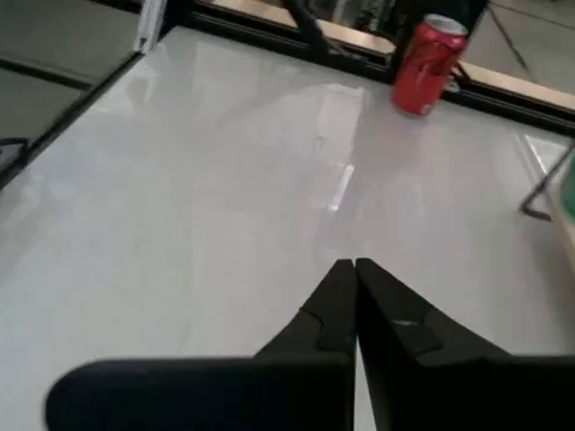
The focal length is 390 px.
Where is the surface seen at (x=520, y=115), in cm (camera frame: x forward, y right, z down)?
(60.3, 38.4, -16.5)

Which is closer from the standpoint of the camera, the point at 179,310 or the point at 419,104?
the point at 179,310

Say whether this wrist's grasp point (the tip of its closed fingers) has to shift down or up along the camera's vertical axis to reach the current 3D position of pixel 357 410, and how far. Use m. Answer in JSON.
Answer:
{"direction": "down", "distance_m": 0.117}

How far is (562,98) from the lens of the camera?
69.5 cm

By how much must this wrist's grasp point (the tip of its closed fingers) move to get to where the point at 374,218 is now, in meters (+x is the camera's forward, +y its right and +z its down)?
(0.288, 0.071, -0.015)

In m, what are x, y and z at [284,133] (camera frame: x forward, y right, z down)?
(0.469, -0.003, -0.099)

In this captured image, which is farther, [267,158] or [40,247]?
[267,158]

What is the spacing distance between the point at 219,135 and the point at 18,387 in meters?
0.290

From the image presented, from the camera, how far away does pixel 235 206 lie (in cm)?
37.5

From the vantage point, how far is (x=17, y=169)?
14.00 inches

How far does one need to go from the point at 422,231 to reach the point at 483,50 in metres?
3.364

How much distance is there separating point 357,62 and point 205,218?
388 mm

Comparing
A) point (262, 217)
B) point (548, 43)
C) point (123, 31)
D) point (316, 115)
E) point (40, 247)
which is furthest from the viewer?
point (548, 43)

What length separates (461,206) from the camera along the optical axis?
435 mm

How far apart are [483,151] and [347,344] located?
0.548 meters

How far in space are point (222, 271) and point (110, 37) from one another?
1.360 feet

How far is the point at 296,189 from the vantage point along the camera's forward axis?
0.405 m

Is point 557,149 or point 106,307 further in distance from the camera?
point 557,149

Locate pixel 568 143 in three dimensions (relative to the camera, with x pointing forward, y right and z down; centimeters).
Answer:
(59.5, 46.2, -11.9)

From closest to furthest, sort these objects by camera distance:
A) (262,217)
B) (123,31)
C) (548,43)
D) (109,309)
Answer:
(109,309) < (262,217) < (123,31) < (548,43)

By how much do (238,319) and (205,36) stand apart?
479 millimetres

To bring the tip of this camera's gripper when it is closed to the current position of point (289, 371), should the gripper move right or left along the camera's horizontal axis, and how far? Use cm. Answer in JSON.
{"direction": "left", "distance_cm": 1.9}

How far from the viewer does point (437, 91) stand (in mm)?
526

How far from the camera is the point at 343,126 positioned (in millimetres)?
503

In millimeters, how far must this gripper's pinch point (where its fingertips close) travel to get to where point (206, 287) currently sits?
222

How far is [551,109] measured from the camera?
631 mm

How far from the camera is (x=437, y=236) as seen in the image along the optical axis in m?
0.395
